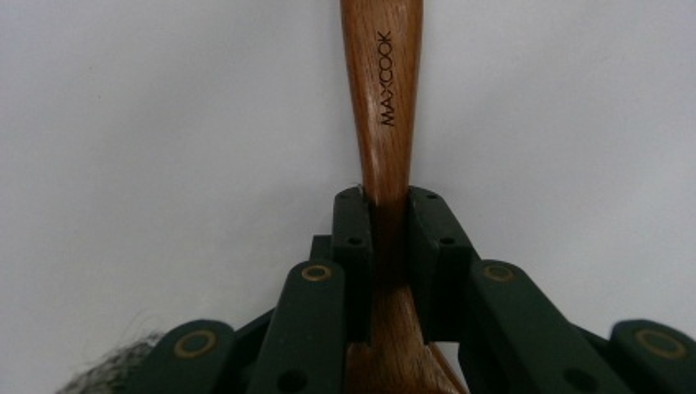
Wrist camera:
pixel (x=156, y=74) z-depth (cm) = 10.7
pixel (x=243, y=153) z-depth (cm) = 10.8
pixel (x=71, y=286) z-depth (cm) = 10.8
pixel (x=483, y=38) z-depth (cm) = 10.9
pixel (x=176, y=22) z-depth (cm) = 10.7
